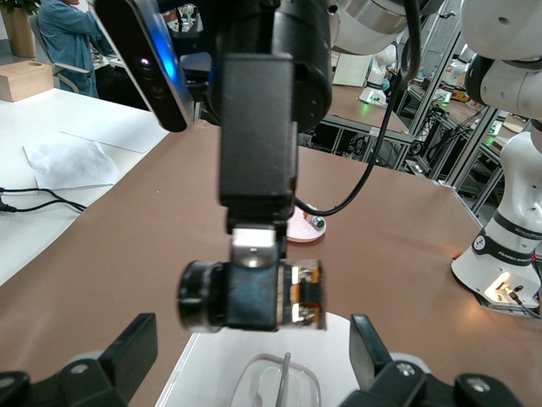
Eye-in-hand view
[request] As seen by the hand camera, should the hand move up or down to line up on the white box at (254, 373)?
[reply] down
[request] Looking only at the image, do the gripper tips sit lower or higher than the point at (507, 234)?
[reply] lower
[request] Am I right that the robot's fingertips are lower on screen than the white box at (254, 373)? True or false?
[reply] false
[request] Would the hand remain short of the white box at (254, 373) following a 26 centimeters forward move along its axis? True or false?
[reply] false
